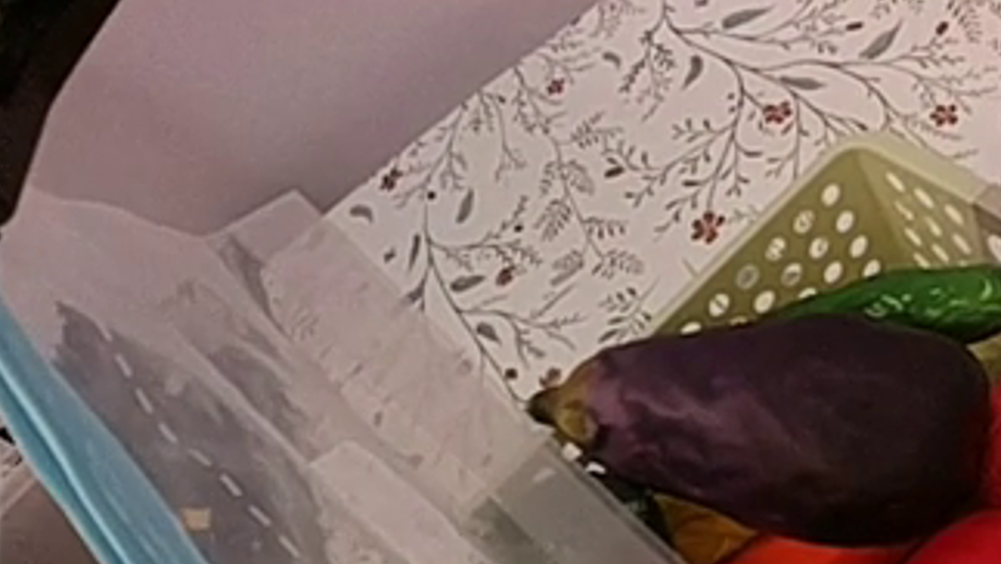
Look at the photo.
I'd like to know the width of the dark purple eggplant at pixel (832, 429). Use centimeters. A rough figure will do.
6
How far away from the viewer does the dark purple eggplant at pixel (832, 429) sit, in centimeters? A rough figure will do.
31
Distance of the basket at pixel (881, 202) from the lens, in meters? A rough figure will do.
0.40
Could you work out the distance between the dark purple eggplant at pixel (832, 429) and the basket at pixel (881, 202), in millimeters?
129
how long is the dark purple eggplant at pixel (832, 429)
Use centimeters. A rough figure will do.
13
